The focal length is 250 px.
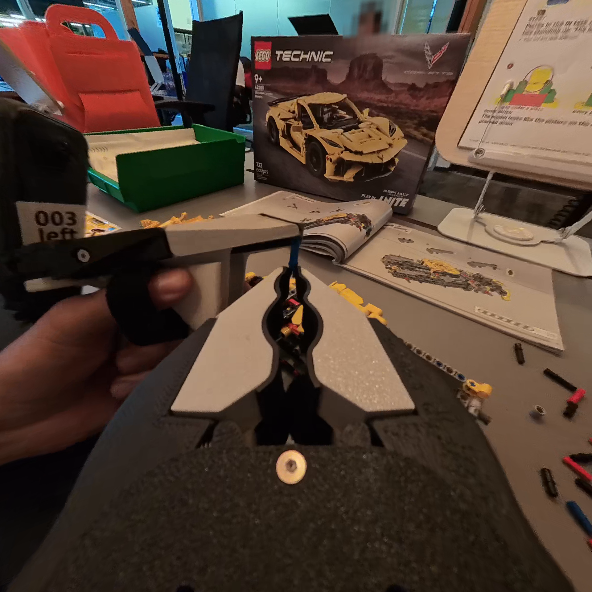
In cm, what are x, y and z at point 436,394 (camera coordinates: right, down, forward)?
(3.8, 2.7, 6.8)

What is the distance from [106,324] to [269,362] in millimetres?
101

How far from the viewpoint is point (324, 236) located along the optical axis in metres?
0.363

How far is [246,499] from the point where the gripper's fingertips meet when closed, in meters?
0.119

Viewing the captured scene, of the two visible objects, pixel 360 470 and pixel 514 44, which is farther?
pixel 514 44

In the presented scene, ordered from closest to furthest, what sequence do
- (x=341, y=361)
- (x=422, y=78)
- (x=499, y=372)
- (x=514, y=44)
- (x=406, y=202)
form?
(x=341, y=361), (x=499, y=372), (x=514, y=44), (x=422, y=78), (x=406, y=202)

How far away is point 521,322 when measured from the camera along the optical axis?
289mm

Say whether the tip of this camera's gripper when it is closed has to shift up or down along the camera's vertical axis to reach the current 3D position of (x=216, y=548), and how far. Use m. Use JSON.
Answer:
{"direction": "down", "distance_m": 0.056}

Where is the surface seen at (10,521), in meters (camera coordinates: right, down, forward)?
(-0.154, 0.122, 0.134)

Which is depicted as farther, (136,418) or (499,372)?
(499,372)

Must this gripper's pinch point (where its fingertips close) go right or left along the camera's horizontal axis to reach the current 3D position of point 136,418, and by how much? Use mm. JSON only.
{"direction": "left", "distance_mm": 39}

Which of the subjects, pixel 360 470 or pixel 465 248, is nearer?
pixel 360 470

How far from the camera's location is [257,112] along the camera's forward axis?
0.543 meters

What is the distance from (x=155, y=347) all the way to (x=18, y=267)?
73 millimetres

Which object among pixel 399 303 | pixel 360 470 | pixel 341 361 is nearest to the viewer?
pixel 360 470

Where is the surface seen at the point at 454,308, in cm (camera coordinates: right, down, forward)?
(19.4, 1.5, 30.4)

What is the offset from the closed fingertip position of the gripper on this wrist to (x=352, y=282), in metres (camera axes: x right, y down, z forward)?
(0.078, -0.003, 0.186)

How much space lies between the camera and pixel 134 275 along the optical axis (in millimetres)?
119

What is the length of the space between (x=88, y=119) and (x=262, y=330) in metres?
1.066

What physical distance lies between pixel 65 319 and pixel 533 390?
1.157 feet

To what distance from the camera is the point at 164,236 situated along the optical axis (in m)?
0.116

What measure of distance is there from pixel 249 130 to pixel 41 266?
5.086 metres

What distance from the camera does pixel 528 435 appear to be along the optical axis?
196 millimetres

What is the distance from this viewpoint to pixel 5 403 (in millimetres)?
125

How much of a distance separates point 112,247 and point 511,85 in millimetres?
510

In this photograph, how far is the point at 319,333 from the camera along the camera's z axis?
8.9 centimetres

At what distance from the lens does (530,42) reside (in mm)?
324
